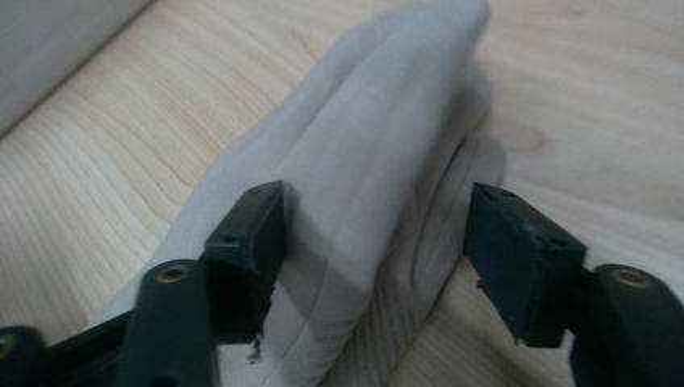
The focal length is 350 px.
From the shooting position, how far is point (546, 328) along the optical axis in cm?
6.8

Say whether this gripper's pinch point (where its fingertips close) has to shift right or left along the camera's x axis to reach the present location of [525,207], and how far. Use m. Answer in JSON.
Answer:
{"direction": "right", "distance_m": 0.033}

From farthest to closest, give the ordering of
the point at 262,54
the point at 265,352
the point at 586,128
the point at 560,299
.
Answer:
the point at 262,54 → the point at 586,128 → the point at 265,352 → the point at 560,299

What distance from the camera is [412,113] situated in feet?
0.324

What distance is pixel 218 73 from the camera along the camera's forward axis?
193 millimetres

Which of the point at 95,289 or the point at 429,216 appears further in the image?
the point at 95,289

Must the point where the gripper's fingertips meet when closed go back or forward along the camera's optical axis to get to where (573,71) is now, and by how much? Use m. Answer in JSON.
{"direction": "forward", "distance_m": 0.020}

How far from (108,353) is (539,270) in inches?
3.12

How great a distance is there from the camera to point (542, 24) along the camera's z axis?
0.479 ft

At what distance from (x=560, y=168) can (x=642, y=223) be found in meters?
0.027

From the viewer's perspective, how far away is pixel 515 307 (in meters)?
0.072

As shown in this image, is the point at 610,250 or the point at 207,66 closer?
the point at 610,250

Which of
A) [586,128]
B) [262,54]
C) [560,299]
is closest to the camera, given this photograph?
[560,299]

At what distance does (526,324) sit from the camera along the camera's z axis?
0.226ft

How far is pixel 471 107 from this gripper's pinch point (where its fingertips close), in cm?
4.9

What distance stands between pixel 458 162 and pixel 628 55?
0.280 feet

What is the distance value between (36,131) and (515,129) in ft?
0.898

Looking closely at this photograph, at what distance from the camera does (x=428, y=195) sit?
0.327 feet

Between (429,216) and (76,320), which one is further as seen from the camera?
(76,320)

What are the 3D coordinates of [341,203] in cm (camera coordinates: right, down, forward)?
(0.0, 0.3, 9.3)

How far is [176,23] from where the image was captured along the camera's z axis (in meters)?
0.231

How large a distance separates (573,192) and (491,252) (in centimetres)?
5.3

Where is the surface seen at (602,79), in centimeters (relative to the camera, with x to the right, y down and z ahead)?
(9.6, -4.2, 12.7)

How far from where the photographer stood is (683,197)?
0.339ft

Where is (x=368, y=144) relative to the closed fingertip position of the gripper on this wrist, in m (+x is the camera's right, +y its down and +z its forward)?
(-0.001, -0.020, -0.014)

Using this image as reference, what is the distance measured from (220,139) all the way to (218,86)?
0.038 meters

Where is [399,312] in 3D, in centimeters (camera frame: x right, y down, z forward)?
(1.5, 3.1, 9.2)
